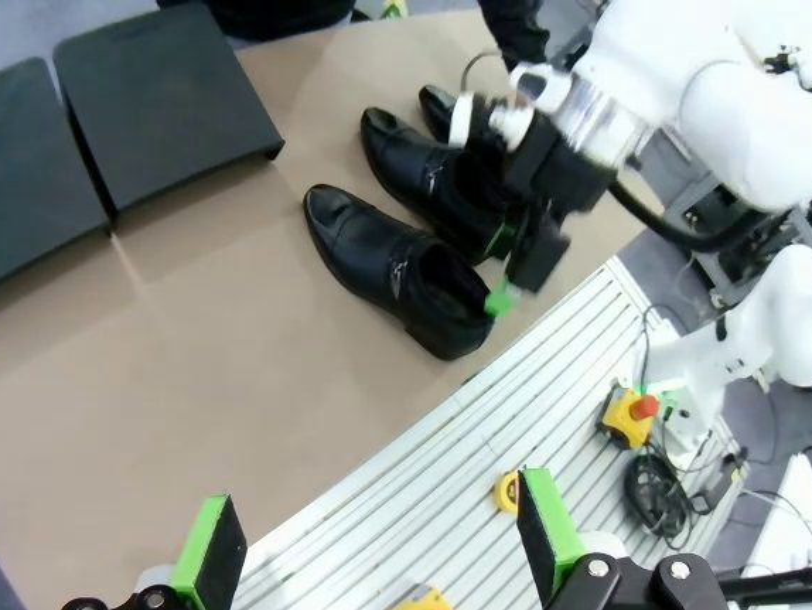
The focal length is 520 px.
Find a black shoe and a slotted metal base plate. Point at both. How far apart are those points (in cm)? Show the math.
Black shoe: at (392, 265), depth: about 55.2 cm
Slotted metal base plate: at (412, 520), depth: about 67.0 cm
Gap across the image: about 32.4 cm
Depth gap = 67.0 - 55.2 = 11.8 cm
Straight-line distance = sqrt(gap across the image^2 + depth gap^2) = sqrt(32.4^2 + 11.8^2) = 34.5 cm
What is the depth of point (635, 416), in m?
0.766
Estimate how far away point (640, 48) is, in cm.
31.0
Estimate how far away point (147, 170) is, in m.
0.492
